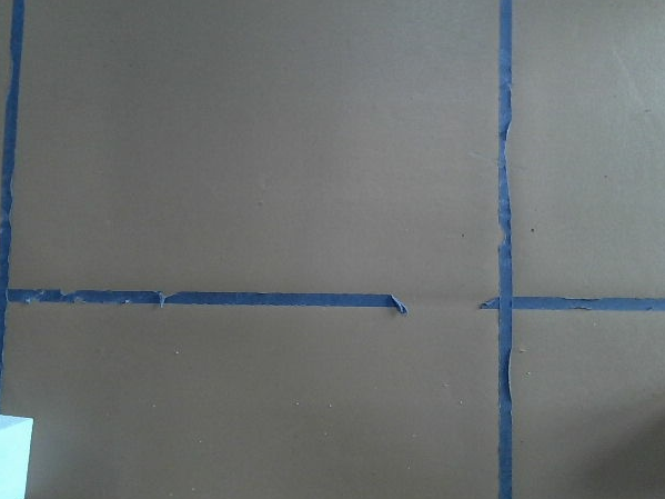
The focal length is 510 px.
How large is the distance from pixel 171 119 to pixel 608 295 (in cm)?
37.1

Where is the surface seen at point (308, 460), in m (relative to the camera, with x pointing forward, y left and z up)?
(0.389, 0.019, -0.160)

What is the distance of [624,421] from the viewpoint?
389mm

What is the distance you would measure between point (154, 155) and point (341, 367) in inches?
8.77

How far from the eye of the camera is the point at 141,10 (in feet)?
1.376

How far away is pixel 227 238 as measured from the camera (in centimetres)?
40.4

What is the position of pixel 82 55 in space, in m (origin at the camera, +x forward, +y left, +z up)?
(0.417, 0.202, 0.157)

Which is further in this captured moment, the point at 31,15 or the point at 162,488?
the point at 31,15

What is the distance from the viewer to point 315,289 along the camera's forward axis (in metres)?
0.400

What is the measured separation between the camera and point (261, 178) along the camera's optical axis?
0.407 metres

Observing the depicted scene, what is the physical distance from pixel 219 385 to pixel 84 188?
0.188 meters

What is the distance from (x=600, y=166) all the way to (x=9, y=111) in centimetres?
47.4

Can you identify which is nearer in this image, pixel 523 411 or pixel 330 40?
pixel 523 411

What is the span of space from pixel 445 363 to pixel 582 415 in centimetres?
11.1

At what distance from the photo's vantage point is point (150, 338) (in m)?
0.398

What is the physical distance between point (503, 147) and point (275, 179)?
0.182 metres

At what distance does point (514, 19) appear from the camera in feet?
1.364

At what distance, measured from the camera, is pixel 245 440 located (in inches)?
15.39

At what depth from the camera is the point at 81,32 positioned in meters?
0.418

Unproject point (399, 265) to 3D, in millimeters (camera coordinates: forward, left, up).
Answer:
(401, -52, -12)
